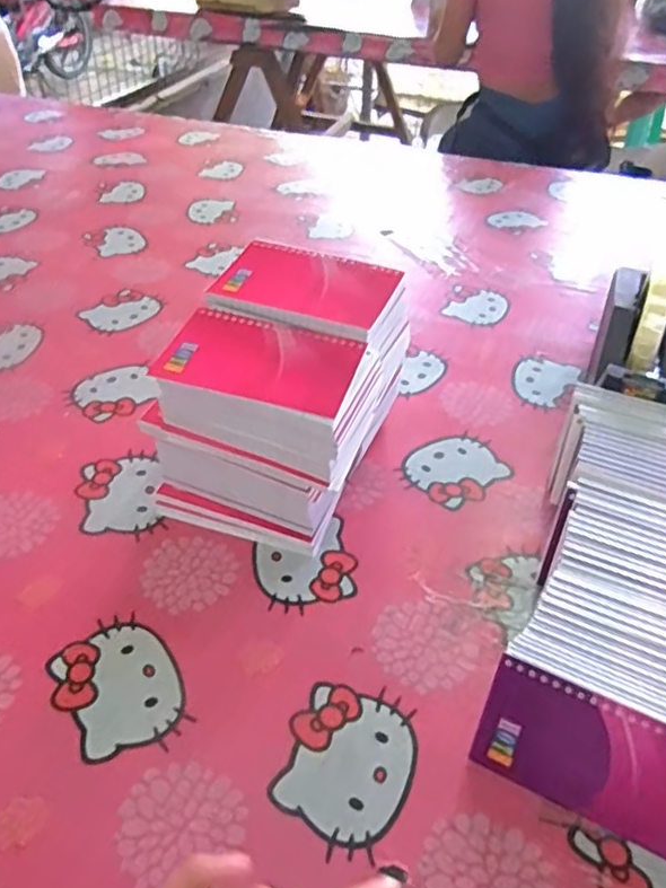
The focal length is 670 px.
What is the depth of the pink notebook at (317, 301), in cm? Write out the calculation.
Endpoints: (219, 275), (404, 318)
Actual size ≈ 14.3 cm
Size in the image = √((404 - 219)² + (318 - 275)²) = 190 px
Distance = focal length · actual size / size in the image = 670 · 14.3 / 190 = 50.4 cm
